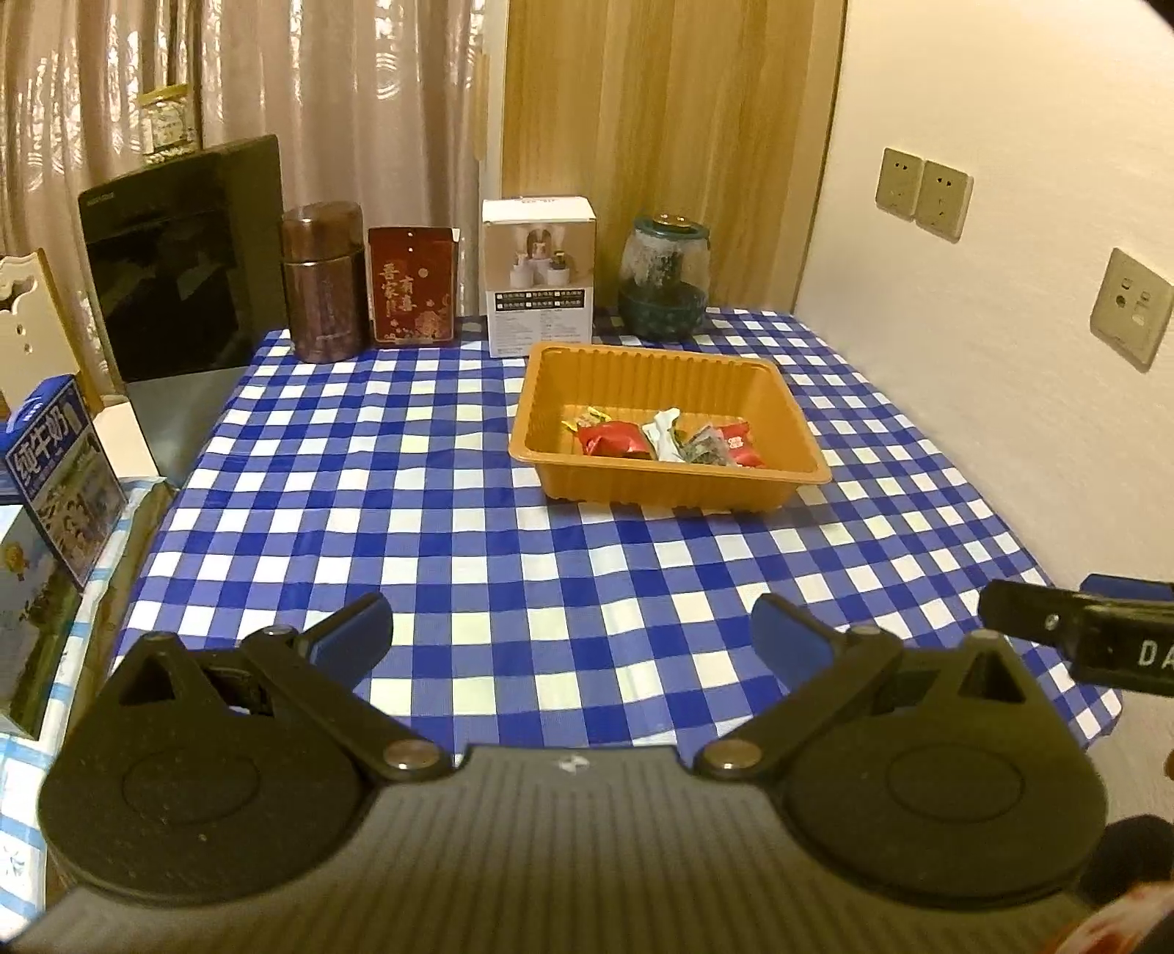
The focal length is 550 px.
in camera coordinates (x right, y down, z forward), what is the position of the red packet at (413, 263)? use cm. -> (-19.7, -24.8, 62.6)
